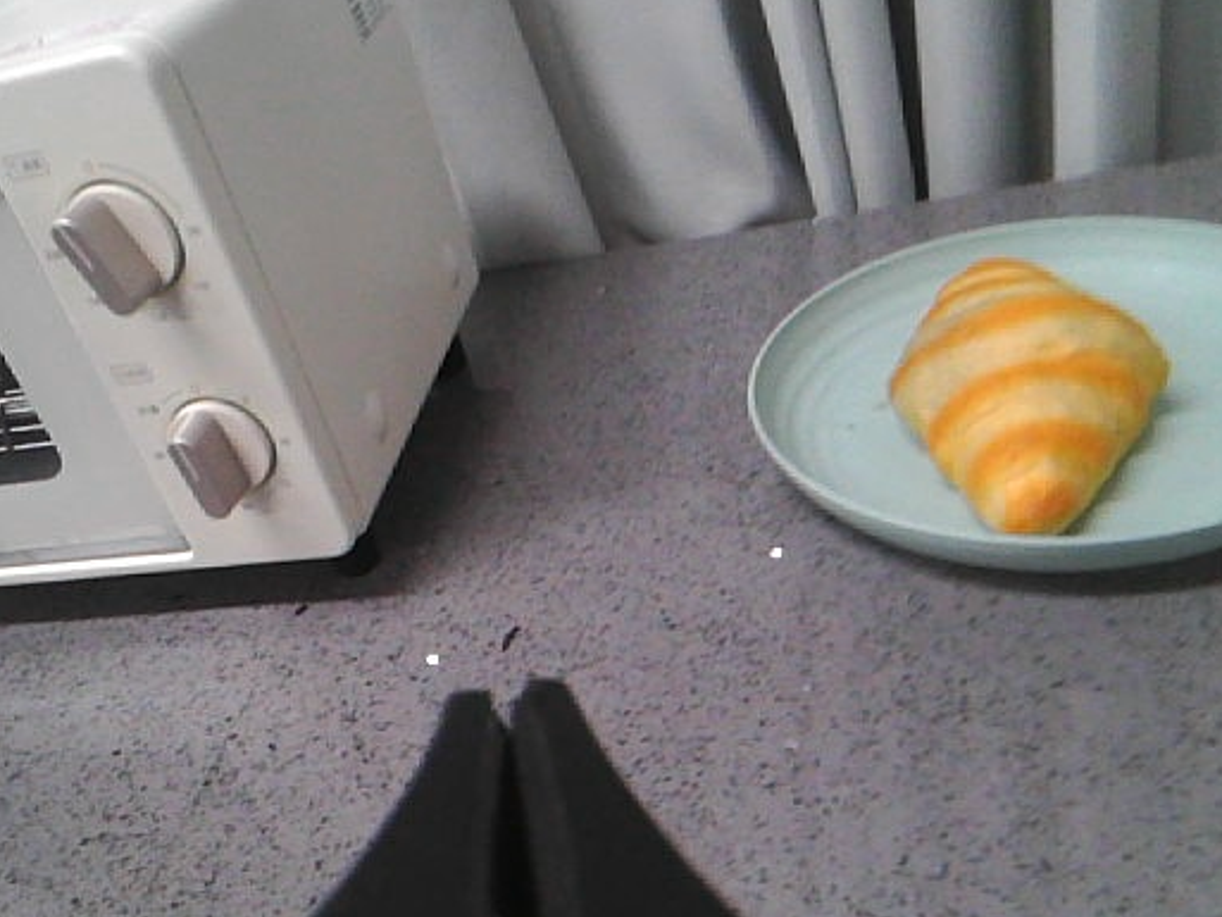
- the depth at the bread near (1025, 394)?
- about 36.1 cm
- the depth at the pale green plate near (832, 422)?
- about 44.1 cm
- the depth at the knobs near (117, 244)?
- about 34.4 cm
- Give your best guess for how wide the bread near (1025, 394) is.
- about 8.3 cm
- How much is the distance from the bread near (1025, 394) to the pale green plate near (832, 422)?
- about 8.8 cm
